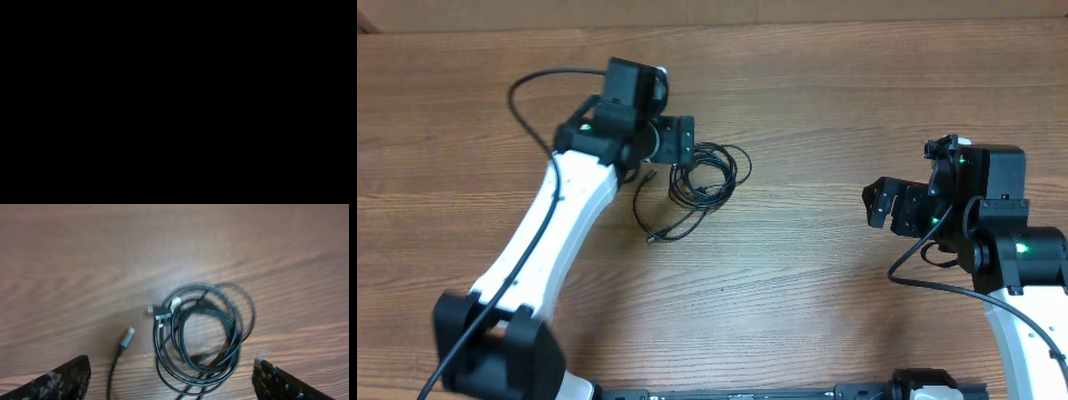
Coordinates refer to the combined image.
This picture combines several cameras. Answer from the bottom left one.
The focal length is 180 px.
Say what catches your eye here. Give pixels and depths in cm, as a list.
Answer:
- coil (199, 333): 26.6 cm

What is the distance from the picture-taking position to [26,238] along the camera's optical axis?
9.84 inches

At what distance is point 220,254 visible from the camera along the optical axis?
28.3cm

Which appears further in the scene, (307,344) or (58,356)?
(307,344)

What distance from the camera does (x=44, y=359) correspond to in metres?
0.24

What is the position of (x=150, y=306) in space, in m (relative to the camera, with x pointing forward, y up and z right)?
(0.254, -0.007, -0.034)

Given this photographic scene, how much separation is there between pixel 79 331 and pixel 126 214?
0.602ft

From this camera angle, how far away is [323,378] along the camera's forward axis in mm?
283

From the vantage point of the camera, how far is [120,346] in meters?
0.24

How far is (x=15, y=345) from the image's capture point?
0.766ft

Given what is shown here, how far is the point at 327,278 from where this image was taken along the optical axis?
30.3 centimetres

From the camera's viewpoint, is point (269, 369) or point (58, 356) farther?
point (58, 356)

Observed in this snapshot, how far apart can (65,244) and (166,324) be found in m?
0.18

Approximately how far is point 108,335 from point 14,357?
0.395 ft

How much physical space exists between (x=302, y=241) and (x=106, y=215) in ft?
1.05

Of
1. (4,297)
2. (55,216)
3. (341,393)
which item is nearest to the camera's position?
(4,297)

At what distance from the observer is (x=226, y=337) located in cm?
27.0

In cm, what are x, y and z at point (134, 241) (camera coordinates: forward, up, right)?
(26.8, 9.0, -6.0)
